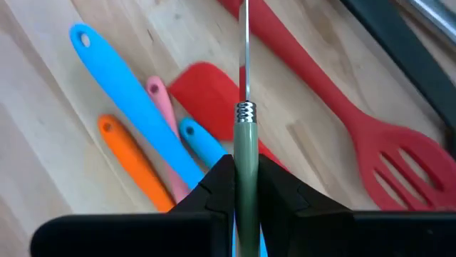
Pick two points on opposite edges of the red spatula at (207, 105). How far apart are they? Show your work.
Actual span ≈ 3.9 cm
Edges: (194, 119), (232, 81)
Span in pixels = √((232 − 194)² + (119 − 81)²) = 54 px
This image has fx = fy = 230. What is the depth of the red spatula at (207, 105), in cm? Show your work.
Distance = focal length × actual span ÷ span in pixels = 230 × 3.9 ÷ 54 = 16.6 cm
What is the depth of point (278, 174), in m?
0.082
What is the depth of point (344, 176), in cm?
17.0
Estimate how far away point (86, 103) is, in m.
0.178
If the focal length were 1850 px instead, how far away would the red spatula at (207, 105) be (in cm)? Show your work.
Distance = focal length × actual span ÷ span in pixels = 1850 × 3.9 ÷ 54 = 133.6 cm
